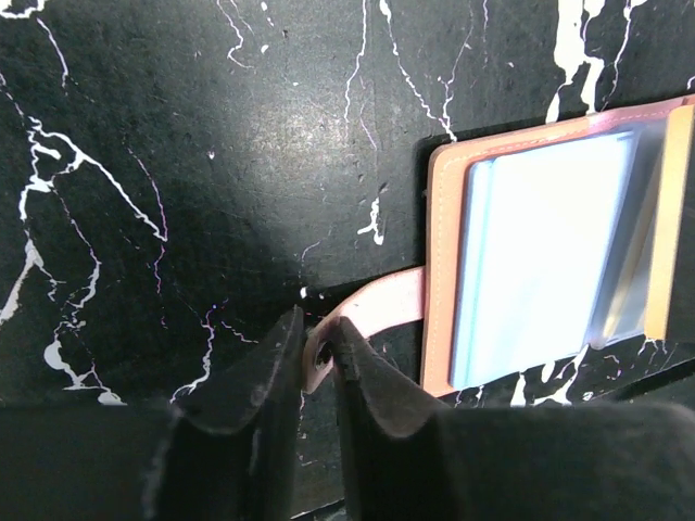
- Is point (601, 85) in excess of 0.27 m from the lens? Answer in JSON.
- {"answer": false}
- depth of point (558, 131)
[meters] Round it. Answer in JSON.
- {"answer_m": 0.15}
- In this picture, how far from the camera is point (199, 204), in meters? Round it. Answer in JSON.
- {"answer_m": 0.13}
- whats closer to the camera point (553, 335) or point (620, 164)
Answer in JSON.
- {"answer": "point (620, 164)"}
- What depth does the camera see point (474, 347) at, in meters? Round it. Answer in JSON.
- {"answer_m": 0.18}
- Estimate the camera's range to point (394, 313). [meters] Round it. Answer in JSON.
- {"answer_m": 0.17}
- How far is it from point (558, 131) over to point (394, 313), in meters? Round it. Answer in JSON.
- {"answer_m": 0.08}
